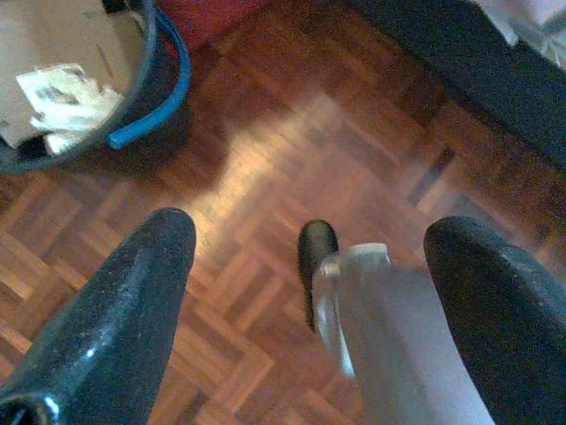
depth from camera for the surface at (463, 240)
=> 0.084 m.
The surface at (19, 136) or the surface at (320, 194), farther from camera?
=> The surface at (320, 194).
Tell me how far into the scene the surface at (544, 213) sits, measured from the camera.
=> 0.643 m.
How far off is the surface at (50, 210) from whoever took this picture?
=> 0.645 m.
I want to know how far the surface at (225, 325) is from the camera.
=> 0.636 m.
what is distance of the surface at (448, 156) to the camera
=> 0.646 m.
